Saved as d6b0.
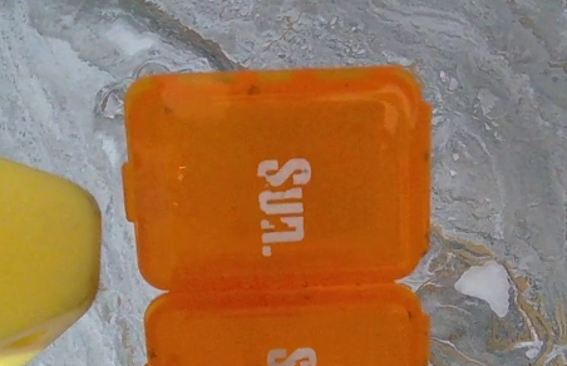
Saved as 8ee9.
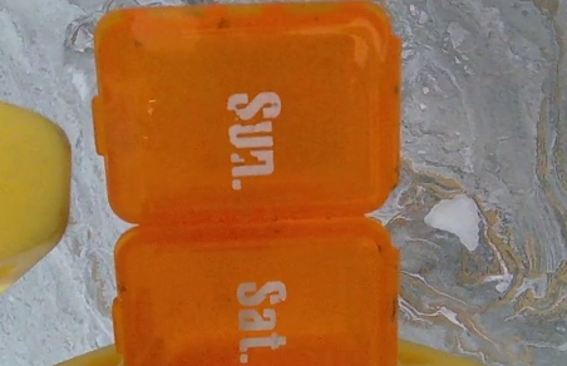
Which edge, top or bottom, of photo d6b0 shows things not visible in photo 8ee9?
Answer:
top
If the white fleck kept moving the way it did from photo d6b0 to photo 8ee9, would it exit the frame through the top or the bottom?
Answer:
the top
